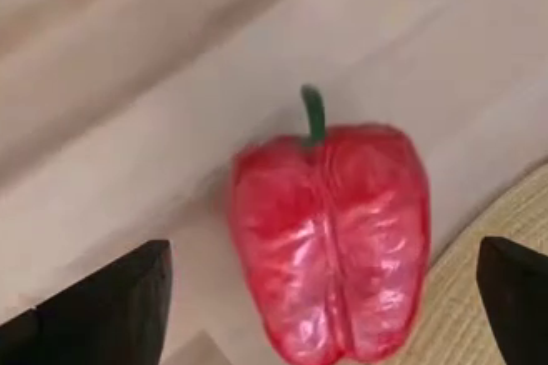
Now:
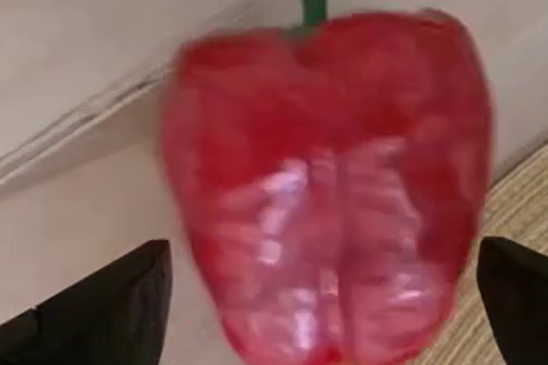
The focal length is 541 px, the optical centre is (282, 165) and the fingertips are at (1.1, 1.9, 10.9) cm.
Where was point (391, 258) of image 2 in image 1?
[373, 280]
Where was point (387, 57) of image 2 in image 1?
[358, 157]
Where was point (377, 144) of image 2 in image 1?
[357, 209]
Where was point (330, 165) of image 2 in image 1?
[328, 224]
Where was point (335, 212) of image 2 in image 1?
[334, 253]
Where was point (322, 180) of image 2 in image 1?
[324, 233]
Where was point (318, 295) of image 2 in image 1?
[328, 307]
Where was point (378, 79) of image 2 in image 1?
[355, 169]
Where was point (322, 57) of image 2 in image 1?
[320, 159]
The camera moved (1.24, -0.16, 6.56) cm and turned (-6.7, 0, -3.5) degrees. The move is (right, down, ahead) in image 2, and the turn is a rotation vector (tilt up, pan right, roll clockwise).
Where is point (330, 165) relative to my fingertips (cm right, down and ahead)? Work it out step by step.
In image 1: (328, 224)
Lens distortion: small
Corrected for the turn = (328, 224) rotated by (6.7, 0, 3.5) degrees = (326, 163)
Disparity in x = 326 - 330 = -4 px, too small to triangulate
Depth by eye ~ 10.2 cm
Right of the camera = (x - centre x) * depth / focal length = (330 - 282) * 10.2 / 541 = 0.9 cm
Down from the camera = (y - centre y) * depth / focal length = (165 - 165) * 10.2 / 541 = 0.0 cm
Offset = (right, down, depth) - fingertips = (0.9, 0.0, 10.2) - (1.1, 1.9, 10.9) = (-0.2, -1.9, -0.7) cm
Would the fingertips close on that exact spot? no
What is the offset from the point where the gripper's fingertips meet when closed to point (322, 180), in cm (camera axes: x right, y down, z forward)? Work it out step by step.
In image 1: (324, 233)
Lens distortion: small
Corrected for the turn = (324, 233) rotated by (6.7, 0, 3.5) degrees = (321, 172)
Disparity in y = 172 - 180 = -8 px, too small to triangulate
Depth by eye ~ 10.2 cm
Right of the camera = (x - centre x) * depth / focal length = (322 - 282) * 10.2 / 541 = 0.8 cm
Down from the camera = (y - centre y) * depth / focal length = (180 - 165) * 10.2 / 541 = 0.3 cm
Offset = (right, down, depth) - fingertips = (0.8, 0.3, 10.2) - (1.1, 1.9, 10.9) = (-0.3, -1.6, -0.7) cm
Would the fingertips close on that exact spot? maybe
